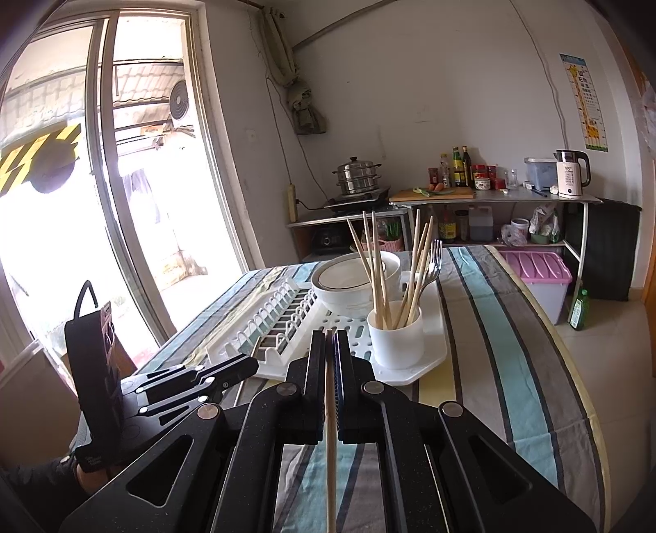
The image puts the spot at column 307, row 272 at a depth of 0.675 metres.
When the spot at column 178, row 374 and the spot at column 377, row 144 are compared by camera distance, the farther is the spot at column 377, row 144.
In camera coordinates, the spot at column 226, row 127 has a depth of 1.104 metres.
